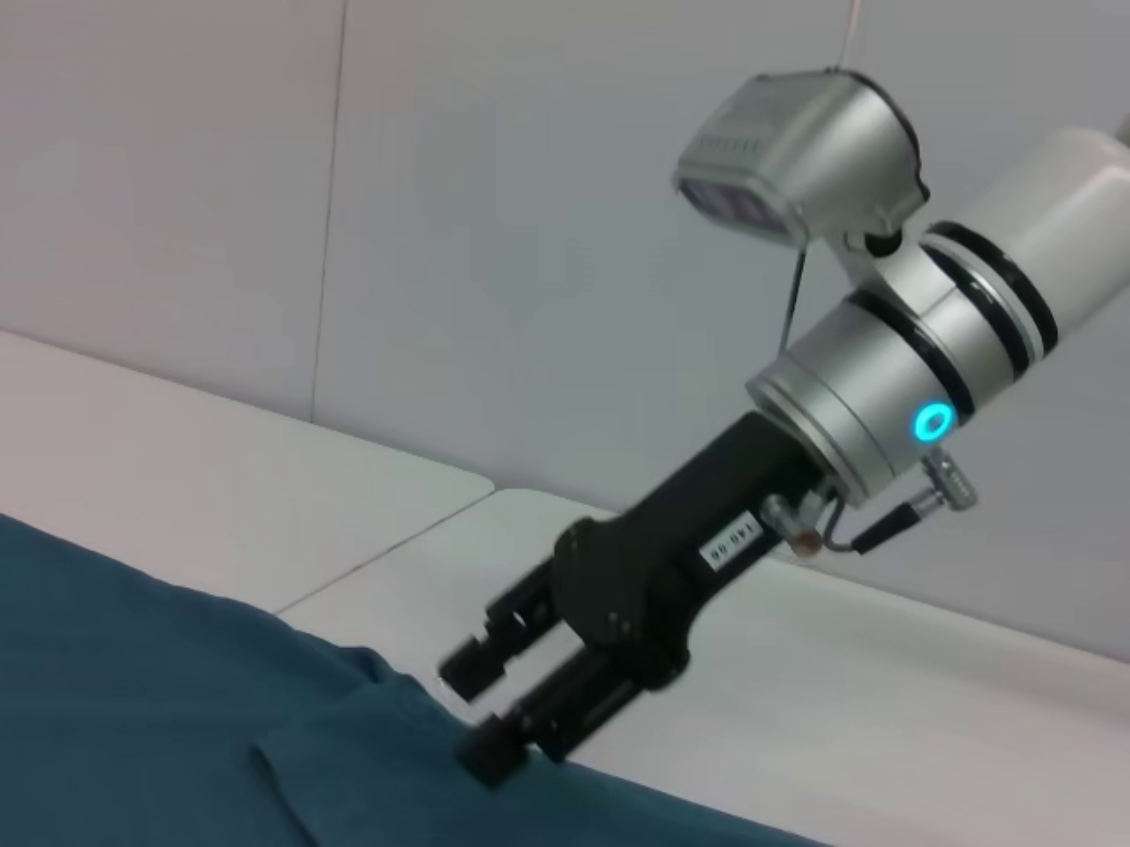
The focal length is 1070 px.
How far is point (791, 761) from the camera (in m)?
0.532
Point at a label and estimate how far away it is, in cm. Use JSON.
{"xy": [744, 530], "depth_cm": 38.7}
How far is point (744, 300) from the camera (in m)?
0.779
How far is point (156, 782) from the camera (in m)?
0.433
